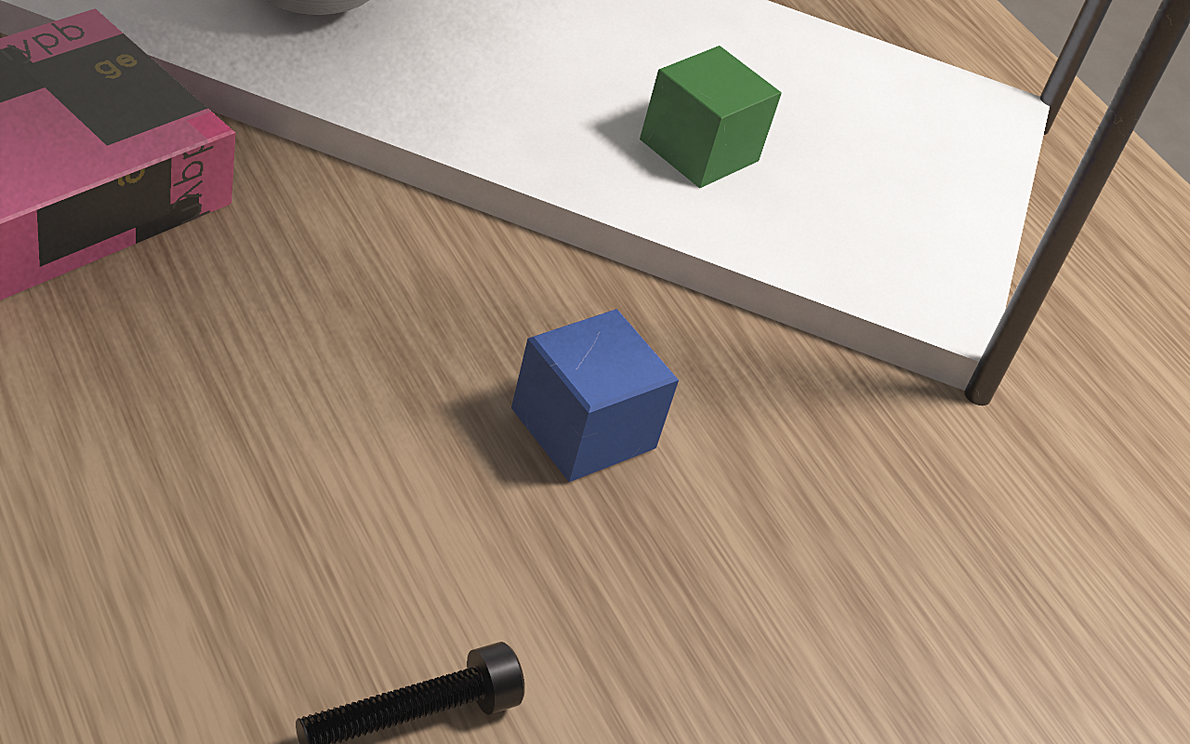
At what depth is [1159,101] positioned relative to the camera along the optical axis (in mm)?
2360

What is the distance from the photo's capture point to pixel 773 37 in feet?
1.932

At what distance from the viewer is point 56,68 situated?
47.4cm

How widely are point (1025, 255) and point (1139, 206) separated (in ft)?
0.200

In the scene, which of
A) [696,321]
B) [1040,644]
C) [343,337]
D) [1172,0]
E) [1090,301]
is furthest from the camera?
[1090,301]

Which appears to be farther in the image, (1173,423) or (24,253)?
(1173,423)

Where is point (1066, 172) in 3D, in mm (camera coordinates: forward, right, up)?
(588, 166, 70)

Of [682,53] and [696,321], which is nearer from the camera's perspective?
[696,321]

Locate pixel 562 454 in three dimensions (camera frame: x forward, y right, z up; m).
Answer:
(0.437, -0.008, -0.022)

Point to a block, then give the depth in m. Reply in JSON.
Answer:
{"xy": [709, 115], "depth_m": 0.503}

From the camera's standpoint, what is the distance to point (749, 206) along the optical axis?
518 mm

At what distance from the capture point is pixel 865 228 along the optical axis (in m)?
0.522

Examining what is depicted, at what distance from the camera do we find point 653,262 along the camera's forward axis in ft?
1.648

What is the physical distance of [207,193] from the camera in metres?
0.479

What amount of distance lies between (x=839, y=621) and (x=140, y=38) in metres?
0.279

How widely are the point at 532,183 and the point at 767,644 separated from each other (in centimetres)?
16.6

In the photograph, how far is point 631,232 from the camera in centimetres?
49.8

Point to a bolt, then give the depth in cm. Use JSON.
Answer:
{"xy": [477, 683], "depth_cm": 37.8}

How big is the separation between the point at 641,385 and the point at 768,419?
0.057 meters
